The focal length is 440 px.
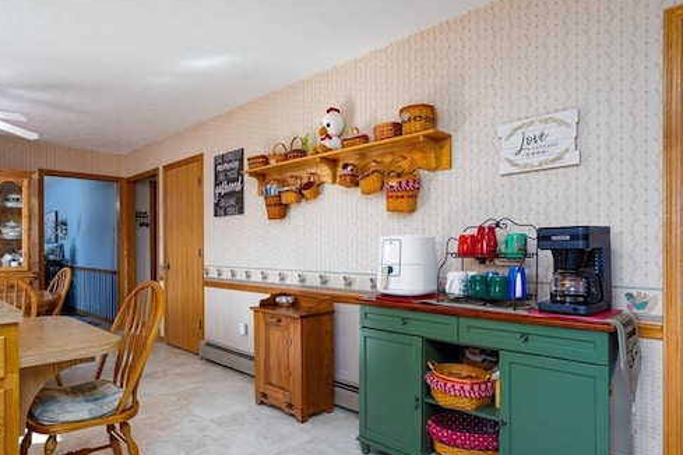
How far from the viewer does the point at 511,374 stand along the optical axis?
6.15 ft

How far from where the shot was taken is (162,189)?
510 cm

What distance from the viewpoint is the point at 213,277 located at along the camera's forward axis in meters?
4.37

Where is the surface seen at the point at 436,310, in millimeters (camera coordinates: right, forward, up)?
(446, 2121, -399)

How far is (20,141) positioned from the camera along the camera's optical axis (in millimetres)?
4982

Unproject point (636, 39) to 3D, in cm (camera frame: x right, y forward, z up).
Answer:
(126, 206, 80)

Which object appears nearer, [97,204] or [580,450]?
[580,450]

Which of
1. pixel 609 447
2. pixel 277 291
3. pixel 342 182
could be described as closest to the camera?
pixel 609 447

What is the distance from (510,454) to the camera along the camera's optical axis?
1846mm

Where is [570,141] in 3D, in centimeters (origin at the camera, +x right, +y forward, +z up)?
(107, 219, 40)

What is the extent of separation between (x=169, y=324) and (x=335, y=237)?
2.86 metres

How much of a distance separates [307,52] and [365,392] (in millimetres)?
2191

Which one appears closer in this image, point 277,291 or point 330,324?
point 330,324

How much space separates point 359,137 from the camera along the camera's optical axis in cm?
288

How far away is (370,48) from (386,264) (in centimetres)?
150

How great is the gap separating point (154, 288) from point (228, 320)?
7.69ft

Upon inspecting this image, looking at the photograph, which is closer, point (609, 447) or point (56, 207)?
point (609, 447)

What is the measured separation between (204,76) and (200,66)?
0.61 ft

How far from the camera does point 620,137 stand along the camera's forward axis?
6.80 feet

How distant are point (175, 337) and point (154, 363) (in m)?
0.75

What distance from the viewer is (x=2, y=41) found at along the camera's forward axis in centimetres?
266

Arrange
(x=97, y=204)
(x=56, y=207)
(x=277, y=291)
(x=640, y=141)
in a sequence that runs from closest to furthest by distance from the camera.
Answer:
(x=640, y=141) < (x=277, y=291) < (x=97, y=204) < (x=56, y=207)

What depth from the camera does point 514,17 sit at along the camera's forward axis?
2418 mm
